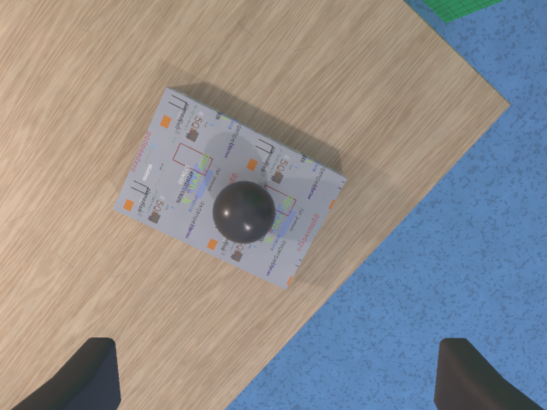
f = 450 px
> What's the front-to-back distance from the spot at x=393, y=72 to the spot at x=282, y=360, relative to the camera? Roughly is fine. Say it as you would aloud.
eighty-one centimetres
> Determine whether the spot at x=428, y=305 is positioned at a distance of less than 240 centimetres from the camera. Answer yes or no.
yes
> What depth would a depth sensor at the camera report for the book at x=216, y=158? Roughly is fine. Say it as you would aloud.
forty-eight centimetres
> So how far away from us is the spot at x=64, y=185 in this picture? Roughly is fine. Say it as you would aloud.
fifty-one centimetres
> how much deeper in the frame is the spot at x=528, y=301 than the spot at x=356, y=74
Roughly is fine. Say it as you would aloud.
seventy-eight centimetres
> Compute the norm of the vector from the spot at x=528, y=301 to the book at x=216, y=158. Roughly is fine. Say it as you would aloud.
one hundred fourteen centimetres
> Tell me the distance from the viewpoint to the ball at x=244, y=212. Roughly is fine. Say it as you would aloud.
forty-three centimetres
